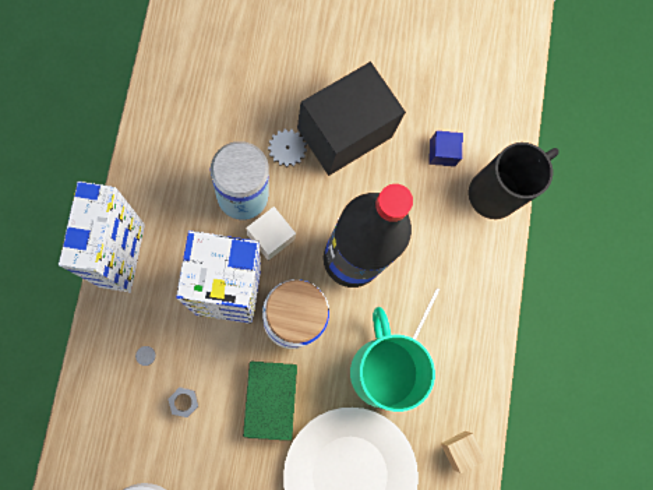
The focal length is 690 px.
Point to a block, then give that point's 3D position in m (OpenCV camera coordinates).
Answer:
[445,148], at (0.154, -0.124, 0.895)

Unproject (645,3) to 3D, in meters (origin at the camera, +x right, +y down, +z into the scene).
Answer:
(0.842, -0.638, 1.843)

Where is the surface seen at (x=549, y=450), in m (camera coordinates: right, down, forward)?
(0.511, 0.472, 1.603)

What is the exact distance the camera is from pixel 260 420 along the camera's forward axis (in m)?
0.82

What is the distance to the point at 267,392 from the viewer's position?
82.9cm

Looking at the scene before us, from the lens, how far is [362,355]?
0.80 meters

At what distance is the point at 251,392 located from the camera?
0.83 metres

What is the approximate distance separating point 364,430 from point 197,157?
1.335ft

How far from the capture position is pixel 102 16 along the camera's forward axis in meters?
1.70

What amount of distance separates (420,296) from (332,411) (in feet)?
0.60

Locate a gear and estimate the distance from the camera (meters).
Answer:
(289, 143), 0.906 meters

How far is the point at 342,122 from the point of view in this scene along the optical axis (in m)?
0.83

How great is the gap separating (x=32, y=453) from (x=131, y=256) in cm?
90.0

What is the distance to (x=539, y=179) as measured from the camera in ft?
2.80

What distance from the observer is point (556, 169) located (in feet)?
5.69

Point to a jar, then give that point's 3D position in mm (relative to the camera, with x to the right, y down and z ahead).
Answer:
(295,314), at (-35, 77, 767)

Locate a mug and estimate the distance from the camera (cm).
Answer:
(392,369), 86.7 cm

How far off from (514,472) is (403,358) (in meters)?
0.87
